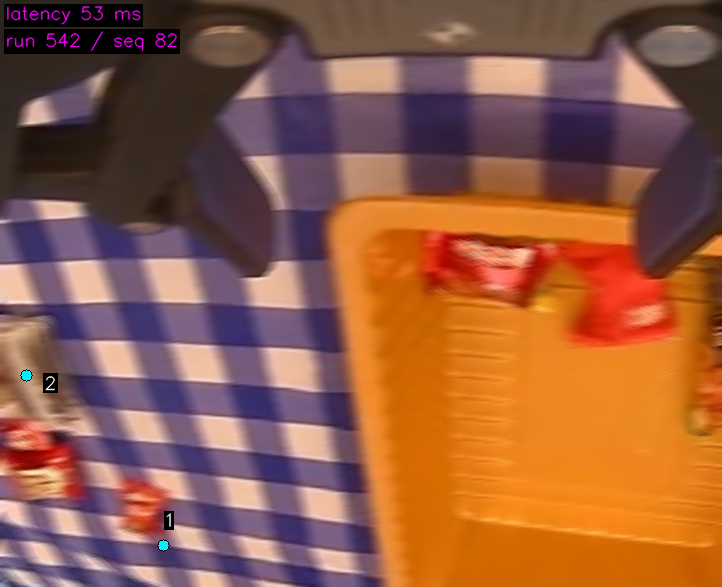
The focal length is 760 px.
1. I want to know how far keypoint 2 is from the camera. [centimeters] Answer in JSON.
{"estimate_cm": 42.6}
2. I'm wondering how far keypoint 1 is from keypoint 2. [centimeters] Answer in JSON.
{"estimate_cm": 18.4}
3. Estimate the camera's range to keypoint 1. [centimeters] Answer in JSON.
{"estimate_cm": 53.4}
